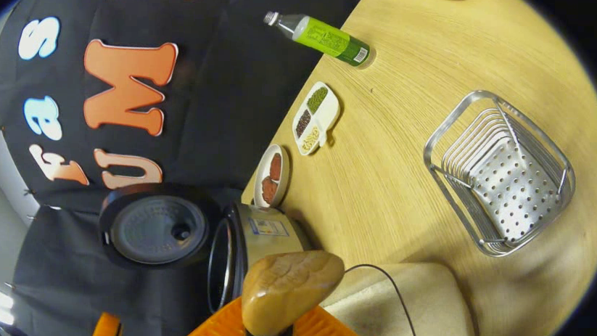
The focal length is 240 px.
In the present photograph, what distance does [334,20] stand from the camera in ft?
1.685

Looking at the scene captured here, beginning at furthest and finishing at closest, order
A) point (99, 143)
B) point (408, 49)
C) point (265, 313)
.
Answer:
point (99, 143) → point (408, 49) → point (265, 313)

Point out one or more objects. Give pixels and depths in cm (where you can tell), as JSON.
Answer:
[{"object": "wire chopstick holder", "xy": [500, 172]}, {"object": "wooden desk", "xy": [402, 161], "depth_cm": 30.0}, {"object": "wooden spoon", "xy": [290, 288], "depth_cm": 7.4}, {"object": "small round dish", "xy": [272, 175], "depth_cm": 68.3}, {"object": "clear rice container", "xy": [418, 320]}]

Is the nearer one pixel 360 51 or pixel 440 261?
pixel 440 261

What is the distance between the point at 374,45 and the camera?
1.267 feet

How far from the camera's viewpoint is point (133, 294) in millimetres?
774

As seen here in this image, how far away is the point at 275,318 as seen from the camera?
0.075m

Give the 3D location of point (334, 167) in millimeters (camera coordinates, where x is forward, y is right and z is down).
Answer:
(444, 70, -2)

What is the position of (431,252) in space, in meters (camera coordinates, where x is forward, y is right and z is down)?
(0.217, 0.155, 0.102)

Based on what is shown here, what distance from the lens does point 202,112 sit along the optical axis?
691 mm

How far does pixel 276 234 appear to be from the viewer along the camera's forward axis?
0.356 meters

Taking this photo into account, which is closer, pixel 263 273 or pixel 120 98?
pixel 263 273

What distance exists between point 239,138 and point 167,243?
50.4cm

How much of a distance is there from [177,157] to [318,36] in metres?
0.730

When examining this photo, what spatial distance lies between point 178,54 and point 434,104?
2.054ft

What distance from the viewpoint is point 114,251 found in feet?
1.049

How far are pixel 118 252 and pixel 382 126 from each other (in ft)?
1.812

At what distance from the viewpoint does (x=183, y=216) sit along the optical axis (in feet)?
1.321
